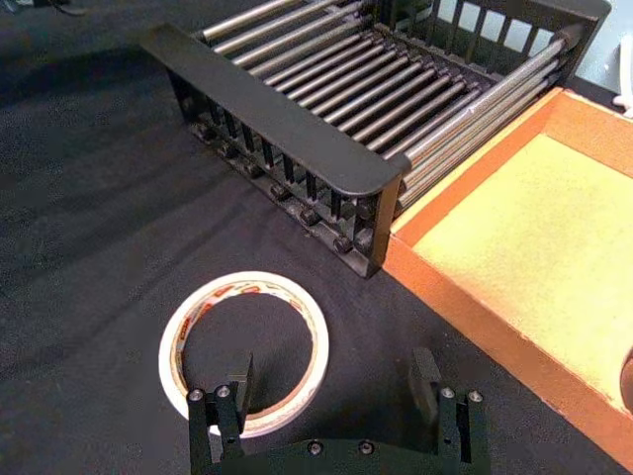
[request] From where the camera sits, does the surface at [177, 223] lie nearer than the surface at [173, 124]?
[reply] yes
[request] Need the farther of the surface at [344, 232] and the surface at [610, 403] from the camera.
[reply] the surface at [344, 232]
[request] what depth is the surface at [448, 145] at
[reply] 22.5 centimeters
